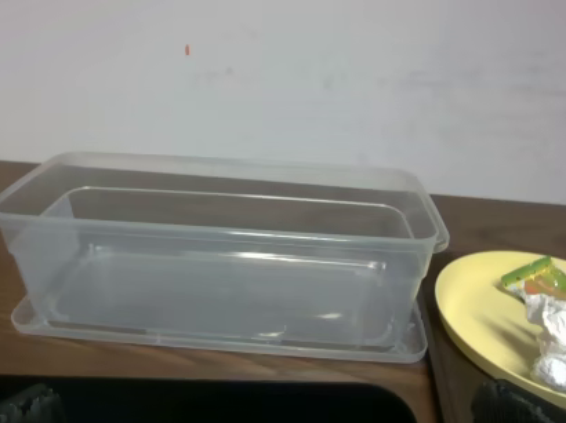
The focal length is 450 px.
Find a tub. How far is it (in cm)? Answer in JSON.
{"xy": [221, 248], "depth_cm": 31.1}
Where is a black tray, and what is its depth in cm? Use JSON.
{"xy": [233, 412], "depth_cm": 26.7}
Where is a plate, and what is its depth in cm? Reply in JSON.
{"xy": [476, 298], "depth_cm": 39.3}
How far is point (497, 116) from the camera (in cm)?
53.7
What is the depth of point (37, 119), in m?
0.624
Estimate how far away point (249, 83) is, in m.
0.559
